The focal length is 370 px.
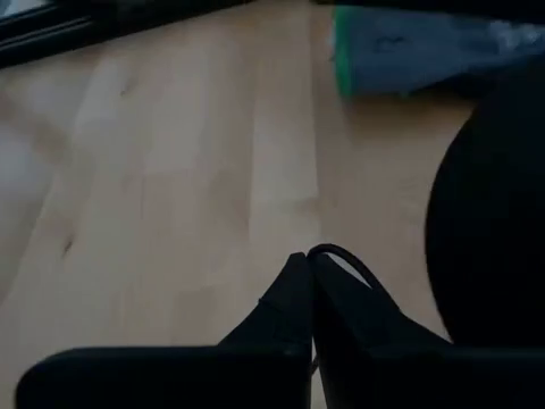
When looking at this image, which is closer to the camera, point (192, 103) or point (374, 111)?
point (374, 111)

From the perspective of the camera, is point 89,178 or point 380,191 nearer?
point 380,191

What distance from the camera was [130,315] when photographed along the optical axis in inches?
8.77

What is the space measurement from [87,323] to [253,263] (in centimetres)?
11.2

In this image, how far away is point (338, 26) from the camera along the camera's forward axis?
24.4cm

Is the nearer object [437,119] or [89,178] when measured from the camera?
[437,119]

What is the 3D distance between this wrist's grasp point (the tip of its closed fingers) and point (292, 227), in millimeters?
110

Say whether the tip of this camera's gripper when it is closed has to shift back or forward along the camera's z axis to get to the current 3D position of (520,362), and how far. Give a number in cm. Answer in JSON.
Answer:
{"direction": "back", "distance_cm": 7.4}

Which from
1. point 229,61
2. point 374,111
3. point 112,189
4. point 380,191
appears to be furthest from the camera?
point 229,61

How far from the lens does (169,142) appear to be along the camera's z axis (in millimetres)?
286

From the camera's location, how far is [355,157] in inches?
9.01

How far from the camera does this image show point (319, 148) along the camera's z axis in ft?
0.790

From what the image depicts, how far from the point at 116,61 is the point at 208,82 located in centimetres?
12.3

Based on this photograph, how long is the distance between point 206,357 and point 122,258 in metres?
0.231

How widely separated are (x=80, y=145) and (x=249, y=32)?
0.579 feet

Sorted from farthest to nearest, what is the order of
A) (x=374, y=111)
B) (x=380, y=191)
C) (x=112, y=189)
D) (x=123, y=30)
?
(x=123, y=30)
(x=112, y=189)
(x=374, y=111)
(x=380, y=191)

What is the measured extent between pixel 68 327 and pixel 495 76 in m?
0.299

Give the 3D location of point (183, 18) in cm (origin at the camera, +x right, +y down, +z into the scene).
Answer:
(-8.9, -18.4, 36.6)

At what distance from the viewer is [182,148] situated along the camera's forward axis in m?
0.278

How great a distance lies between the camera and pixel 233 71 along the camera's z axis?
0.999 feet

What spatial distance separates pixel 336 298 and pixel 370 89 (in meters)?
0.185

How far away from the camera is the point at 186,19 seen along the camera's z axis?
14.33 inches

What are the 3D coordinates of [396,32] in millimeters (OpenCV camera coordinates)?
(77, -107, 228)

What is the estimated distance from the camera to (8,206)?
307mm

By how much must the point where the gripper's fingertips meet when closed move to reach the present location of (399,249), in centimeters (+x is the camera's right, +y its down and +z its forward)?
(5.5, 0.5, 8.5)

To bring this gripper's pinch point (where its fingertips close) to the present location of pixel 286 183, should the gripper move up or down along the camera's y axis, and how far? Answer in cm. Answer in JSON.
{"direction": "up", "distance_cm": 3.2}

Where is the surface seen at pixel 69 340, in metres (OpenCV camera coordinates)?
(-0.125, 0.084, 0.227)
